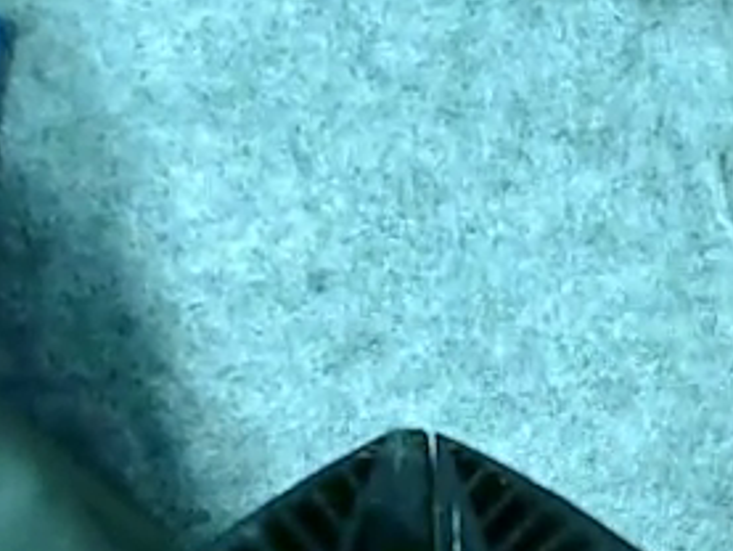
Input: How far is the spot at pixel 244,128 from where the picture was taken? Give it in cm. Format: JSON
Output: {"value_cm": 20.5}
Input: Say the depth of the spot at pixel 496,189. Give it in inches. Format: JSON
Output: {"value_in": 8.0}
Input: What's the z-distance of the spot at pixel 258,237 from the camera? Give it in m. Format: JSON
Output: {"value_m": 0.210}
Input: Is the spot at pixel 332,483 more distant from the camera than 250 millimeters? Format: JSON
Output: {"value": false}
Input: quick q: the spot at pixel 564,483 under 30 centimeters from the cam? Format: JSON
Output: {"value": true}
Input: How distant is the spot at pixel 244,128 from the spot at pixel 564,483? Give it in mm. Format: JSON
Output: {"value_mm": 86}
